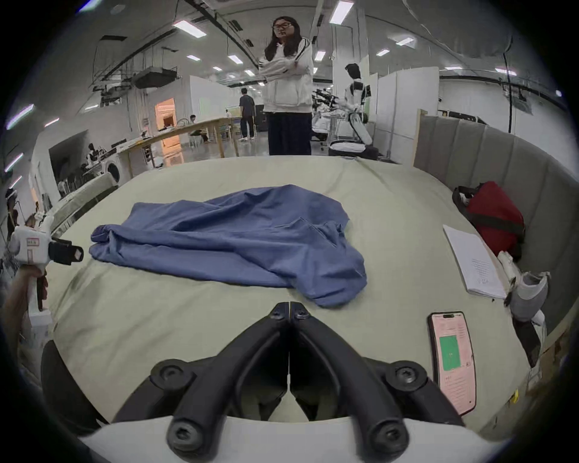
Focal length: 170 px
Query: If I'm looking through this camera, how far away is pixel (215, 226)?
Result: 13.8 in.
Query: Pixel (431, 302) — depth?
Result: 7.6 in.
Query: how far away is pixel (440, 225) from the camera in this shot
Result: 13.6 in.
Query: Please tell me the depth of pixel (189, 107) as seen from the camera.
Result: 179.3 in.
Query: How far is pixel (215, 226) located from pixel (312, 256)?
Result: 8.8 in.
Query: Of the two, pixel (332, 116) and pixel (312, 256), which is closest to the camera?
Result: Pixel (312, 256).
Query: Camera-to-pixel (383, 219) range?
Result: 14.5 in.
